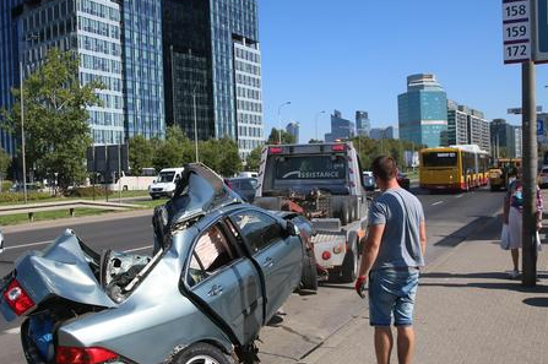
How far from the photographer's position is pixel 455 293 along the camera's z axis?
836 cm

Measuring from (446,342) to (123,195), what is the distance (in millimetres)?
50415

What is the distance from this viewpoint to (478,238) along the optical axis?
598 inches

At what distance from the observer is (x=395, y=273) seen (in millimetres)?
4571

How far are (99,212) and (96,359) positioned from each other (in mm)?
28346

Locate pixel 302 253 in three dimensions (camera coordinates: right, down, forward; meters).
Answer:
(0.30, 0.78, 6.45)

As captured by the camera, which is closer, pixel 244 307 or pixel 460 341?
pixel 244 307

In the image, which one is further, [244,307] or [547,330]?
[547,330]

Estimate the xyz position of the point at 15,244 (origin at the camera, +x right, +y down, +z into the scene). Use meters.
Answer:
(-7.51, 1.81, 16.77)

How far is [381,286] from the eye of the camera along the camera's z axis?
4599 mm

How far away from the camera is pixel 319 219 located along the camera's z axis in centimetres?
972

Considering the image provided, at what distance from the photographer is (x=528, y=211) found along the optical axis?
29.4ft

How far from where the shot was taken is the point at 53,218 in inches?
1037

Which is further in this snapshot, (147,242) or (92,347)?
(147,242)

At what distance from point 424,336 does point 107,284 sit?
11.2 ft

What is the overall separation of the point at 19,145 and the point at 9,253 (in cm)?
6129

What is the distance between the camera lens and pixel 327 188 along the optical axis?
11020mm

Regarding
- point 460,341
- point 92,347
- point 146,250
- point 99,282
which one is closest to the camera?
point 92,347

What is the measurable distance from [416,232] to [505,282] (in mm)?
5175

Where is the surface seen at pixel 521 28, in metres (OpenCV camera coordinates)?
(3.04, -1.88, 7.45)

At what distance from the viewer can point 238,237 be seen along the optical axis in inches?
207

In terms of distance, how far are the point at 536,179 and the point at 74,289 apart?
7386 millimetres

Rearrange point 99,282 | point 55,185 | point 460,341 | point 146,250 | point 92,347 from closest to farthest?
point 92,347 < point 99,282 < point 460,341 < point 146,250 < point 55,185
